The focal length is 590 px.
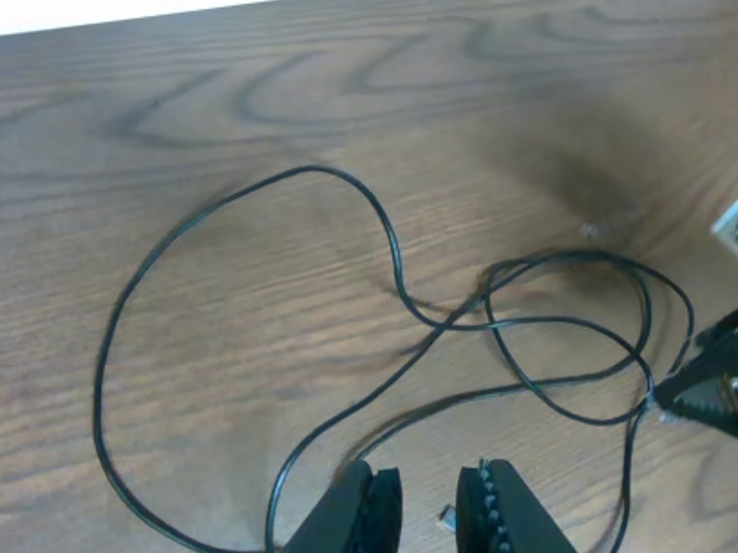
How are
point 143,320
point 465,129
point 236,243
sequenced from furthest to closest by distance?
point 465,129 > point 236,243 > point 143,320

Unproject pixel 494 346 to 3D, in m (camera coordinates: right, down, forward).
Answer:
(0.104, 0.057, 0.476)

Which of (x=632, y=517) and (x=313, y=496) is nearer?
(x=313, y=496)

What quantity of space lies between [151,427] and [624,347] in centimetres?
38.4

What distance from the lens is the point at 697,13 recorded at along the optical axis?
0.677m

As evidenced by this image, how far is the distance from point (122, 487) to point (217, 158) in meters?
0.253

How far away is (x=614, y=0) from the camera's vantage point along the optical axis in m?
0.652

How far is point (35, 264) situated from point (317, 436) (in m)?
0.230

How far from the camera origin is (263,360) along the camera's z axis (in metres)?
0.438

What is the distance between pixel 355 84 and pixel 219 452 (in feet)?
1.096

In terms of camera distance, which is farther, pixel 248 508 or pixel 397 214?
pixel 397 214

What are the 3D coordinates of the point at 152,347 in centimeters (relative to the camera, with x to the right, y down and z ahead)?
(-15.0, 5.0, 42.8)

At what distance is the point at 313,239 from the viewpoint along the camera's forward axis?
480mm

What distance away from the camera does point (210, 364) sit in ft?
1.413

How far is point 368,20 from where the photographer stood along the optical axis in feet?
1.864

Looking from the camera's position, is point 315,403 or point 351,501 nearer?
point 351,501

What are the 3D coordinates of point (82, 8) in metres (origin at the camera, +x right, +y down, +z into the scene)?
(-0.227, -0.214, 0.495)

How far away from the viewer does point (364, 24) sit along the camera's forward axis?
56.7 cm

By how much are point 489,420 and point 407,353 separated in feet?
0.272

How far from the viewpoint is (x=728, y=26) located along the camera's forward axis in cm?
68.1

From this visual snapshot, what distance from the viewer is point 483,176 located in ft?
1.748

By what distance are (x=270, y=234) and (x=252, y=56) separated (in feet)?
0.556

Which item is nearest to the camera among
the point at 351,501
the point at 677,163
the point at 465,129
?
the point at 351,501
